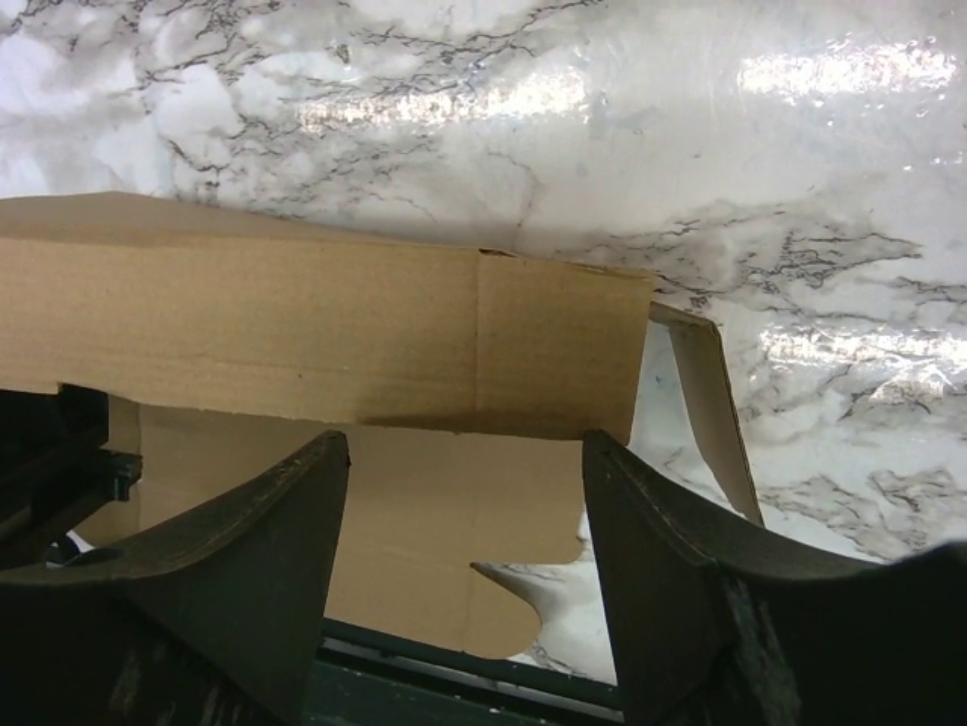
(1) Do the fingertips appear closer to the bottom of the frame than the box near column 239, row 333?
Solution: yes
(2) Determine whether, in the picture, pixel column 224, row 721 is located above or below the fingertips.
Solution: below
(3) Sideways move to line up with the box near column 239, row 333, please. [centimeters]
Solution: left 5.8
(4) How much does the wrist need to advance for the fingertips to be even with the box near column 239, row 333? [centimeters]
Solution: 2.5
